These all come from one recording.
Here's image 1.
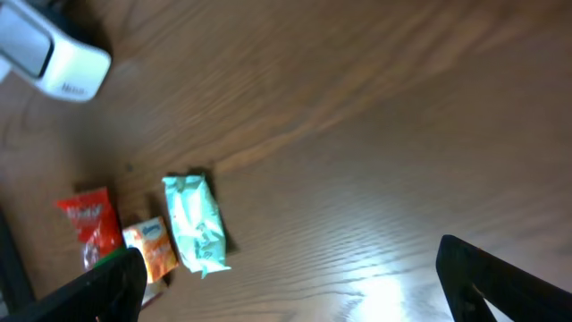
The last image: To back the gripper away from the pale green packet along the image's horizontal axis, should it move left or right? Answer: right
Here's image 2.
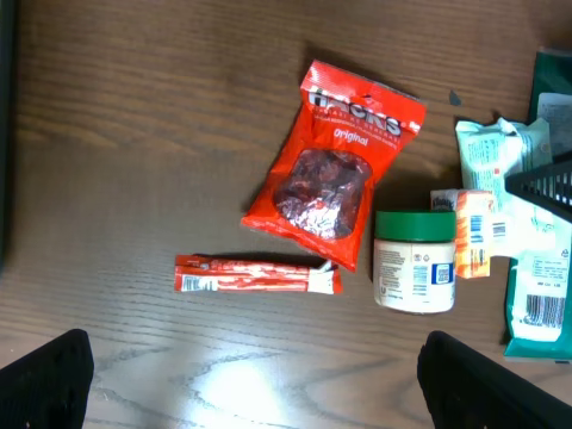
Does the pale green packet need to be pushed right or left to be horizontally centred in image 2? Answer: left
